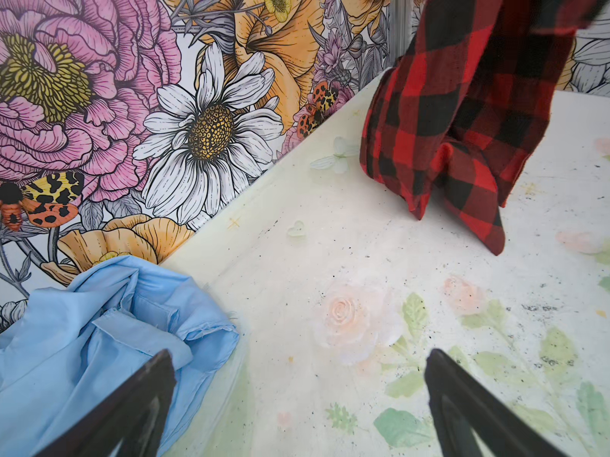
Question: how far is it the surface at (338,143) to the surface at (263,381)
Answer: 45.3 cm.

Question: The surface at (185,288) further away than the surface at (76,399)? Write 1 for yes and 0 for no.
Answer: 1

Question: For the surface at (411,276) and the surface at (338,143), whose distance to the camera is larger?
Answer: The surface at (338,143).

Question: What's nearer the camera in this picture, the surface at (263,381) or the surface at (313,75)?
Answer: The surface at (263,381).

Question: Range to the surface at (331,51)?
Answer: 57.8 cm.

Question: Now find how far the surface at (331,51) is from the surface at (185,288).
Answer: 55.9 cm.

